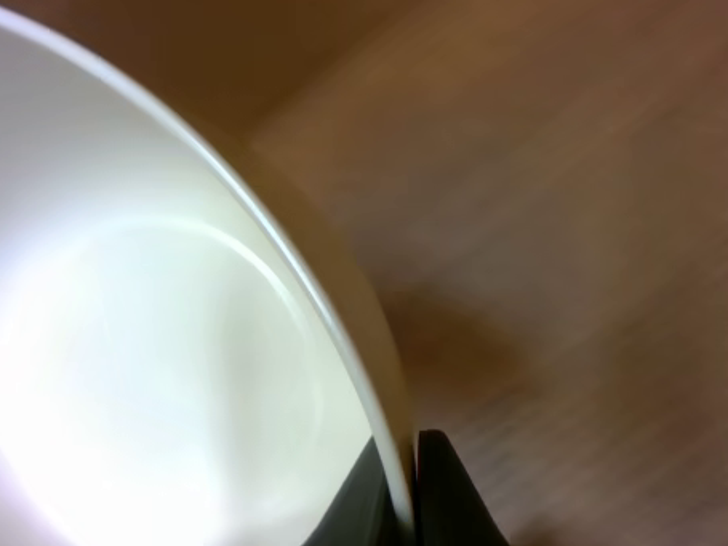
What is the distance between the camera and point 66,471? Say it as you would aloud.
fifteen centimetres
Is point 610,367 at a shallower depth than point 100,316?
no
Between point 479,84 and point 429,449, how far is it? Say it as you would aloud.
thirty-one centimetres
